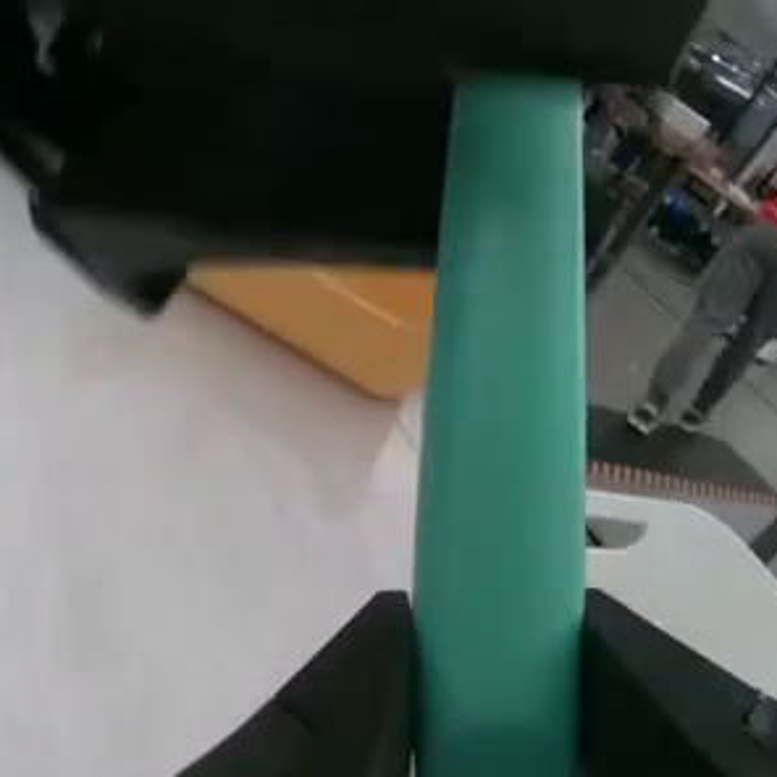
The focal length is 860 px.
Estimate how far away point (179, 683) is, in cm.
27.7
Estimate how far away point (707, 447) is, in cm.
362.6
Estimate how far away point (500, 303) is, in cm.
10.1
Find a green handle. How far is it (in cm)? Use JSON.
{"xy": [500, 710], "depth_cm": 8.9}
